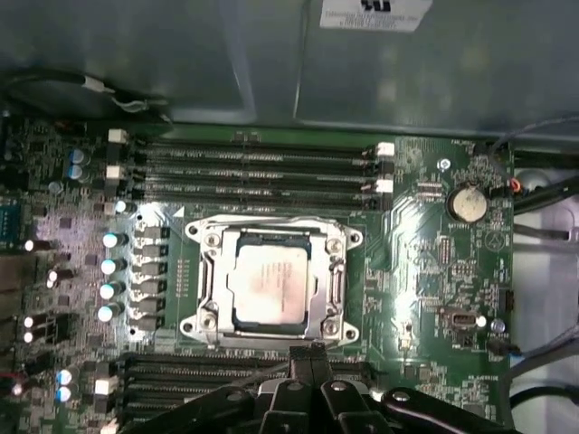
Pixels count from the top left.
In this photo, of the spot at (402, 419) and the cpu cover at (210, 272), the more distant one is the cpu cover at (210, 272).
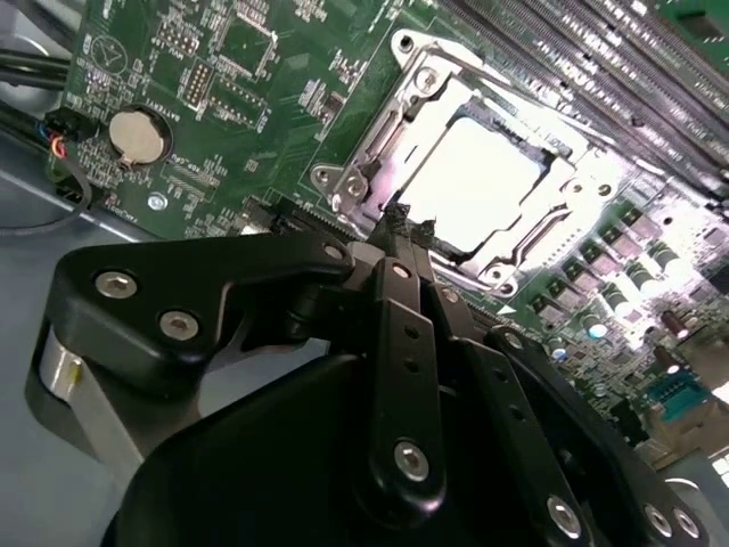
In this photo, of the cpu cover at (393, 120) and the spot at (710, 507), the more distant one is the spot at (710, 507).
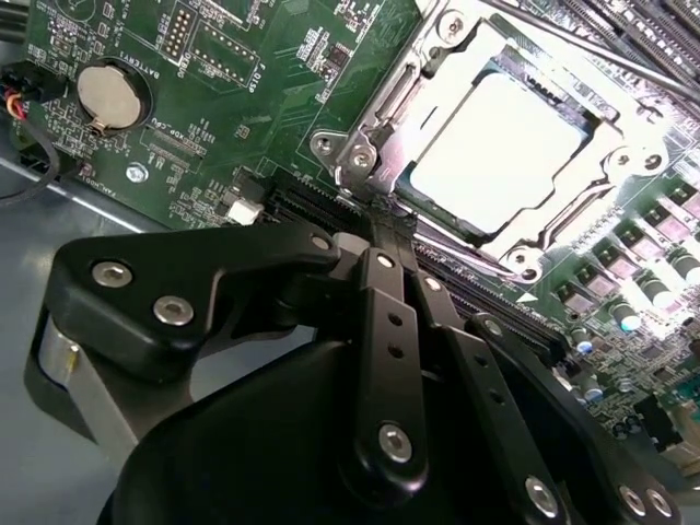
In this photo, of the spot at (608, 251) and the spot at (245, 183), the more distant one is the spot at (608, 251).
